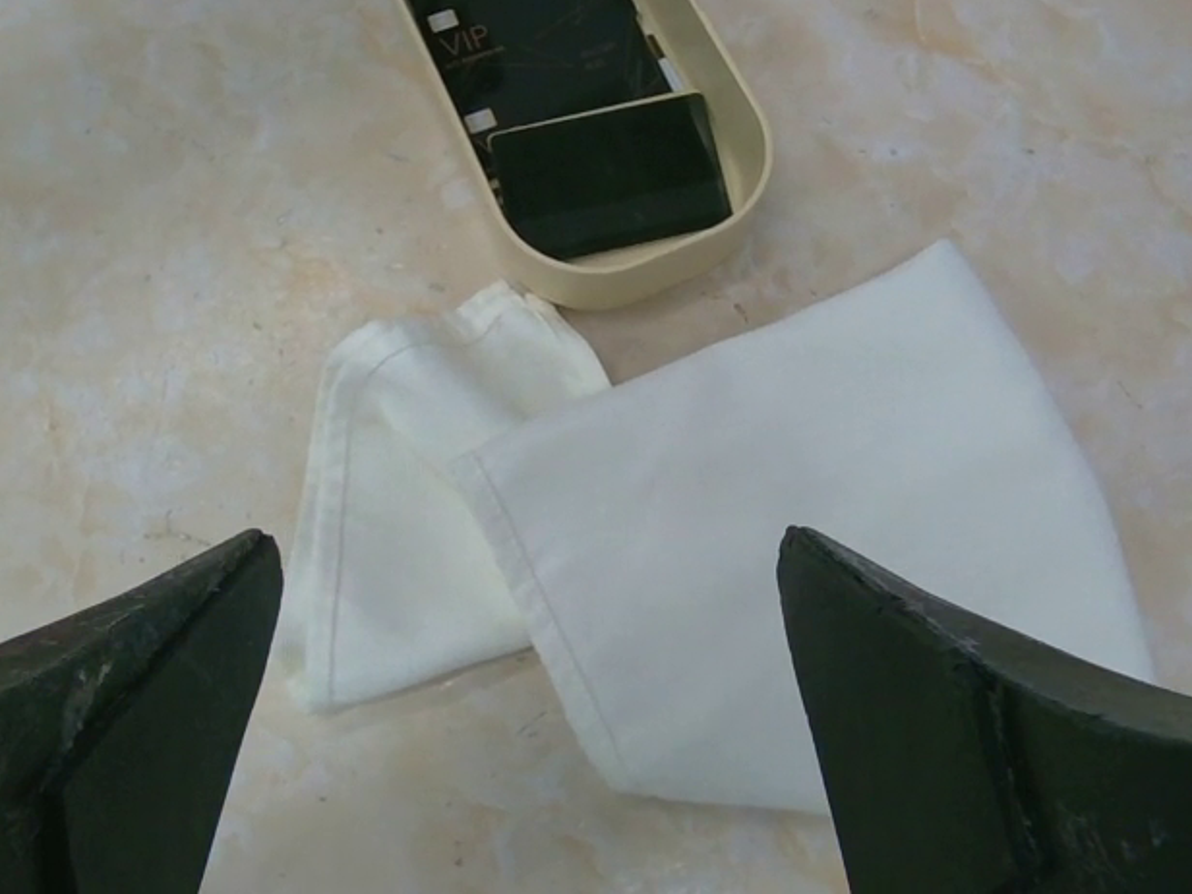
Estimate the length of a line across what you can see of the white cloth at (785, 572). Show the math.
Physical size ≈ 18.9 cm
Edges: (549, 676), (1074, 447)
Apparent size = √((1074 - 549)² + (676 - 447)²) = 573 px
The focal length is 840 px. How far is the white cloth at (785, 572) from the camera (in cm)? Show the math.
Distance from the camera = focal length × physical size / apparent size = 840 × 18.9 / 573 = 27.7 cm
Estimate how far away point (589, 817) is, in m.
0.277
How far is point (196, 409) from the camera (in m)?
0.317
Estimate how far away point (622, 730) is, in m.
0.259
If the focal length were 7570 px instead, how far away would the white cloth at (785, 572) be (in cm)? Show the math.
Distance from the camera = focal length × physical size / apparent size = 7570 × 18.9 / 573 = 249.7 cm
